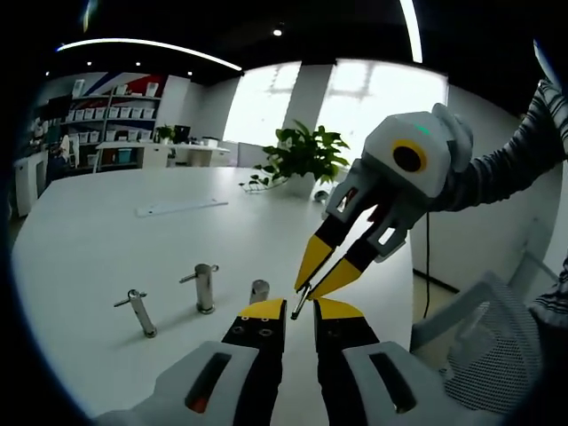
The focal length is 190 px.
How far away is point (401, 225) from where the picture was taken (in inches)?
5.64

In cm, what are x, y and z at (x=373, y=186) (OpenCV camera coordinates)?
(6.8, -2.7, 15.7)

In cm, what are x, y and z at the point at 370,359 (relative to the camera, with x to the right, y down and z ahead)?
(2.5, 4.9, 4.7)

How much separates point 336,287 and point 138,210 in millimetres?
495

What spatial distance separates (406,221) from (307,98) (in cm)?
314.0

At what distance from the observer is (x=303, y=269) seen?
0.15 meters

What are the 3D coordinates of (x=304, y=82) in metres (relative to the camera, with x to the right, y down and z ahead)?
(0.143, -2.298, 2.598)

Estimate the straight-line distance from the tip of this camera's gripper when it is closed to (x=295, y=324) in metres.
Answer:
0.13

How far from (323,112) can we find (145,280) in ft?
9.86

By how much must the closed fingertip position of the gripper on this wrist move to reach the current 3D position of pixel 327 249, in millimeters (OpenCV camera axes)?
(22, -32, 32)

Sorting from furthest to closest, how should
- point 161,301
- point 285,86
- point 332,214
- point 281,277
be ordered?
point 285,86 > point 281,277 > point 161,301 > point 332,214

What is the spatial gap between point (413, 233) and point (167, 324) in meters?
2.56

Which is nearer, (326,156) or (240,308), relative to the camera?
(240,308)

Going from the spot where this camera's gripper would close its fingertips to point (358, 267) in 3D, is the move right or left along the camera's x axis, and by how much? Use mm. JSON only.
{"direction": "right", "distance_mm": 45}

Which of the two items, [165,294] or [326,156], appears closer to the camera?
[165,294]

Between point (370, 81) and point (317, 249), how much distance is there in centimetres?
305.9

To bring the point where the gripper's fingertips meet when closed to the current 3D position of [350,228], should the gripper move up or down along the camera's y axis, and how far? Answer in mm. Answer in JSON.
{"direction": "up", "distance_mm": 49}

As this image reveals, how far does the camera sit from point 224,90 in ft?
13.04

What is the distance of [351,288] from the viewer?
32.0cm

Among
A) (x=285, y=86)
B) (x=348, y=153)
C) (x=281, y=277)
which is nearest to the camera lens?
(x=281, y=277)

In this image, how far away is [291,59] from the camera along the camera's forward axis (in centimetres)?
274.0

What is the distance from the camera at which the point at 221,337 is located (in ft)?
0.55

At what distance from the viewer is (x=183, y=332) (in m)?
0.15

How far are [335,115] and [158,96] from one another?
15.144 feet

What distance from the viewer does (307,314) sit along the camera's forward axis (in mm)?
240

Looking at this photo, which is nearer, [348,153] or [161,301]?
[161,301]

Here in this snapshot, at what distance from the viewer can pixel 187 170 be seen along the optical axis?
0.87m
